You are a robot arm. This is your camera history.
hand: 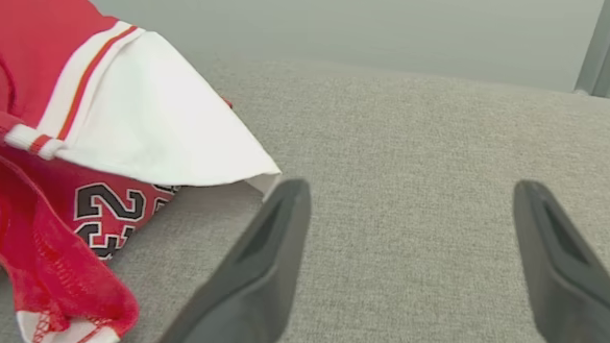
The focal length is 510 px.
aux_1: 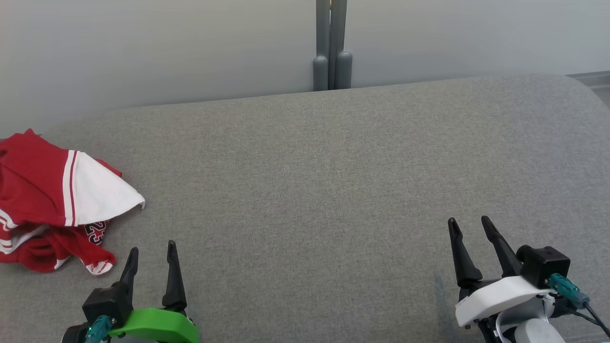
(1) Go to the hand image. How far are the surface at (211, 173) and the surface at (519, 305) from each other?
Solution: 6.3 inches
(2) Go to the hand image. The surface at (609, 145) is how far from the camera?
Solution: 13.3 inches
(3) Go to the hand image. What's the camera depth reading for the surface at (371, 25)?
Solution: 28.3 inches
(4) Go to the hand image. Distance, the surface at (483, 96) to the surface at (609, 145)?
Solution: 4.4 inches
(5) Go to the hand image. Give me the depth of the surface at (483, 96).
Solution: 16.2 inches
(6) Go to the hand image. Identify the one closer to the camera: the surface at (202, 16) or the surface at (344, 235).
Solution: the surface at (344, 235)
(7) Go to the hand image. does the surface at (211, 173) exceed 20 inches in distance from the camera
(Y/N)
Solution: N
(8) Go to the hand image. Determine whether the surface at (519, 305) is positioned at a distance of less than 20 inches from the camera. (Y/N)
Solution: Y
